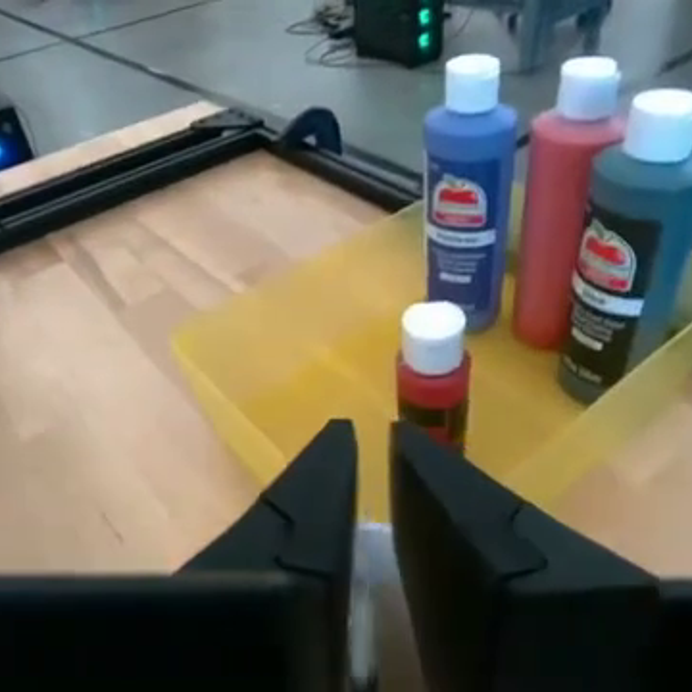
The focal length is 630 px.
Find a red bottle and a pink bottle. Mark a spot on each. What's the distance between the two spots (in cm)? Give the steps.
Red bottle: pixel (433, 358), depth ~ 26.8 cm
Pink bottle: pixel (579, 127), depth ~ 30.5 cm
Gap in the image plane ~ 13.7 cm
Depth gap = 30.5 - 26.8 = 3.7 cm
Total distance = sqrt(gap in the image plane**2 + depth gap**2) = sqrt(13.7**2 + 3.7**2) = 14.2 cm
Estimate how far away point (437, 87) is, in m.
3.047
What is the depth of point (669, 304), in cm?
30.2
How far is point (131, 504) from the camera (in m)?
0.334
